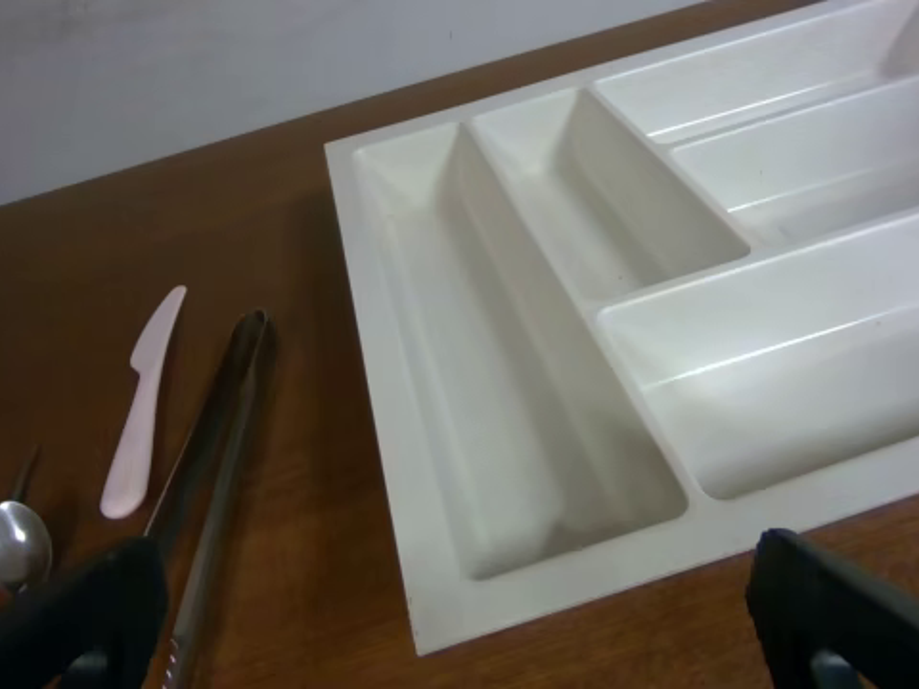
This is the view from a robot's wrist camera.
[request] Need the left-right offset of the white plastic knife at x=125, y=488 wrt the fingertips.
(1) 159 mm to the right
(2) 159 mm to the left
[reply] 2
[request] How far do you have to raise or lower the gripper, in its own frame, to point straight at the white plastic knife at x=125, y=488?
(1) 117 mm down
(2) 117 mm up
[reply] 1
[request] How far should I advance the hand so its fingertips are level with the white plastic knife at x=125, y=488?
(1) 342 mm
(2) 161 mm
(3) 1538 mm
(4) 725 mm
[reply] 2
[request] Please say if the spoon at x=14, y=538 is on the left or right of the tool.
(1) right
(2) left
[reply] 2
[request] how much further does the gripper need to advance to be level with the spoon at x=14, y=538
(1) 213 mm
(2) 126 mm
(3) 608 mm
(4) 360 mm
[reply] 2
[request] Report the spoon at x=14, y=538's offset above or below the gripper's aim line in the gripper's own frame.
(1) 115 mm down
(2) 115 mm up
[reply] 1
